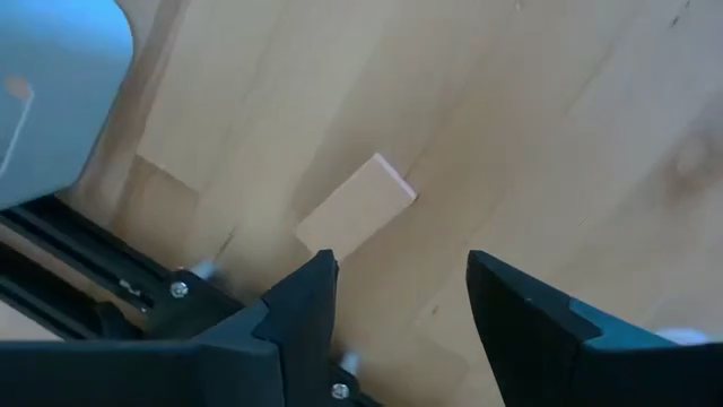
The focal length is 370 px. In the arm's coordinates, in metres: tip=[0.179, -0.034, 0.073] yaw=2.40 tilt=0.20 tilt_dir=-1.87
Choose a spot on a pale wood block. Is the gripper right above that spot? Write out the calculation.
Pale wood block: at (357, 222)
Where the gripper would land: (399, 217)
Gap right in the picture ~ -0.023 m
Gap up in the picture ~ -0.003 m
Picture right, in the arm's axes = (cos(yaw), sin(yaw)) = (cos(2.40), sin(2.40)) = (-0.737, 0.675)
Picture up, in the arm's axes = (-sin(yaw), cos(yaw)) = (-0.675, -0.737)
Move = gap right * picture right + gap up * picture up = -0.023 * (-0.737, 0.675) + (-0.003) * (-0.675, -0.737) = (0.019, -0.013) m
Target = tip + move = (0.179, -0.034) + (0.019, -0.013) = (0.198, -0.047) m
Length of the move = sqrt(0.019**2 + (-0.013)**2) = 0.023 m
Lined up (within 0.02 m)? 0.023 >= 0.02, so no
